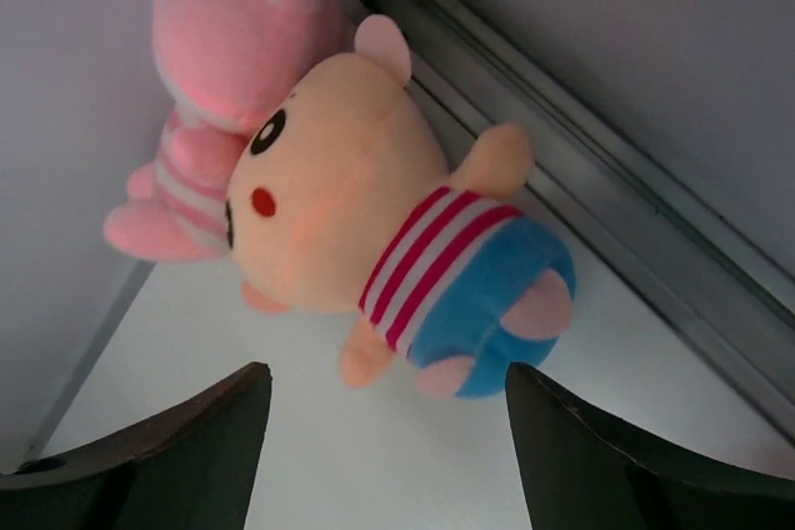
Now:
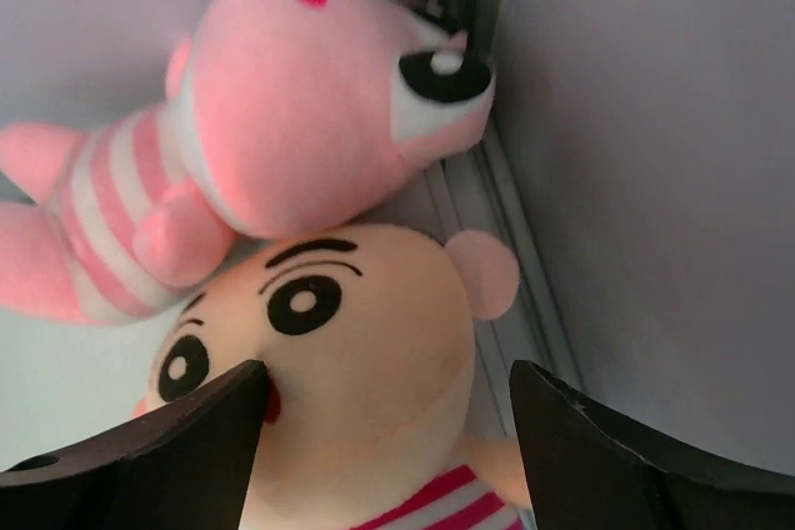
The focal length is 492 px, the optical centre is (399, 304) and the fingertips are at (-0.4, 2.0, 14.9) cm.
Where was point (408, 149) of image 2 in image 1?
[286, 4]
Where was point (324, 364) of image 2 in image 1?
[285, 159]
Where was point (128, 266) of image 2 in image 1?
[195, 196]
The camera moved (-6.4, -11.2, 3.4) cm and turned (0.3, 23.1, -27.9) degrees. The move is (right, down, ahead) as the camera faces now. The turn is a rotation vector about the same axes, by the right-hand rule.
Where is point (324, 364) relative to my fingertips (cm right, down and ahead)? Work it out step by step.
In image 1: (285, 159)
Lens distortion: small
Without the rotation = (285, 159) rotated by (-0.3, -23.1, 27.9) degrees = (153, 44)
Shift in y = 44 - 364 = -320 px
Pixels from centre = 44 - 304 = -260 px
Depth = (focal length × move down - pixels from centre × move ahead) / shift = (492 × (-11.2) - (-260) × 3.4) / (-320) = (-5510.4 - (-884)) / (-320) = -4626.4 / (-320) = 14.5 cm
Right of the camera = (x - centre x) × depth / focal length = (324 - 399) × 14.5 / 492 = -2.2 cm
Down from the camera = (y - centre y) × depth / focal length = (364 - 304) × 14.5 / 492 = 1.8 cm
Offset = (right, down, depth) - fingertips = (-2.2, 1.8, 14.5) - (-0.4, 2.0, 14.9) = (-1.8, -0.2, -0.4) cm
Would closing now pinch that exact spot? yes
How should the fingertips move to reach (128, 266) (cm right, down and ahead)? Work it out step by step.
In image 1: (195, 196)
Lens distortion: small
Without the rotation = (195, 196) rotated by (-0.3, -23.1, 27.9) degrees = (16, 8)
Shift in y = 8 - 266 = -258 px
Pixels from centre = 8 - 304 = -296 px
Depth = (focal length × move down - pixels from centre × move ahead) / shift = (492 × (-11.2) - (-296) × 3.4) / (-258) = (-5510.4 - (-1006.4)) / (-258) = -4504 / (-258) = 17.5 cm
Right of the camera = (x - centre x) × depth / focal length = (128 - 399) × 17.5 / 492 = -9.6 cm
Down from the camera = (y - centre y) × depth / focal length = (266 - 304) × 17.5 / 492 = -1.4 cm
Offset = (right, down, depth) - fingertips = (-9.6, -1.4, 17.5) - (-0.4, 2.0, 14.9) = (-9.2, -3.4, 2.6) cm
Would closing now pinch that exact spot? no
